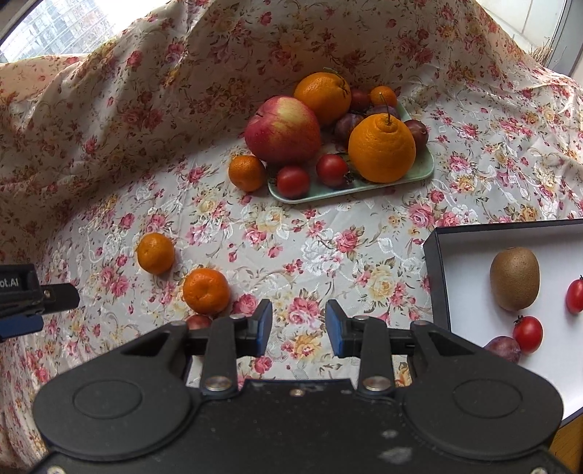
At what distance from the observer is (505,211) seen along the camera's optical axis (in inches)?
9.56

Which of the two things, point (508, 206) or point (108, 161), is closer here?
point (508, 206)

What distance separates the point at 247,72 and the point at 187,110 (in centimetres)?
9.2

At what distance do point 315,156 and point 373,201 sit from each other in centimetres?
8.5

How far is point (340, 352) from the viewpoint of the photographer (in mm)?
93

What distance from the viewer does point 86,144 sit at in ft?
0.900

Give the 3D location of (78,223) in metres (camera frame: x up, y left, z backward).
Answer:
(0.025, 0.346, -0.322)

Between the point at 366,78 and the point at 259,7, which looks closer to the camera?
the point at 259,7

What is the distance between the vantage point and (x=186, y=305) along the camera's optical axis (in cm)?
25.2

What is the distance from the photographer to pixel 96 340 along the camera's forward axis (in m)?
0.244

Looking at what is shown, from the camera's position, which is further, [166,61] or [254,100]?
[254,100]

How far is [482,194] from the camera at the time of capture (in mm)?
255

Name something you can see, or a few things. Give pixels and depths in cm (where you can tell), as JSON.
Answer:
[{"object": "window", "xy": [54, 28]}, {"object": "apple", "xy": [282, 129], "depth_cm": 23.7}]

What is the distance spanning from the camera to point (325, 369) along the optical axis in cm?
21.3

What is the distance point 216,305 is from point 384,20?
14.63 inches

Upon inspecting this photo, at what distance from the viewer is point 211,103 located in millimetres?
299

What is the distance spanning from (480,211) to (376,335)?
0.248m

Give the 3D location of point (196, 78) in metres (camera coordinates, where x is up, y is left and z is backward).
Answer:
(0.188, 0.121, -0.262)
